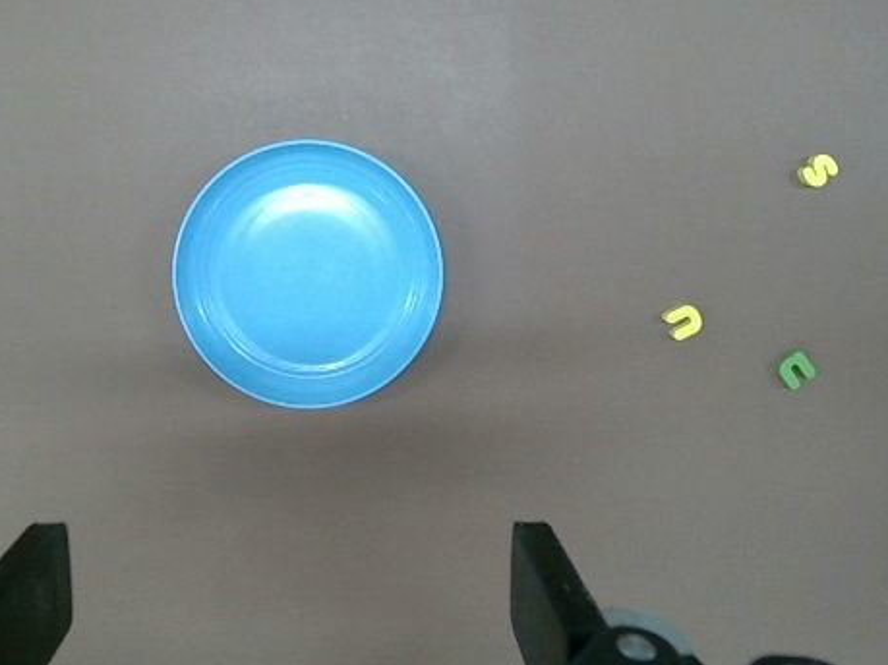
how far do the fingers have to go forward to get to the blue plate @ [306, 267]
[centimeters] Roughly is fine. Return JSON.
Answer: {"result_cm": 41}
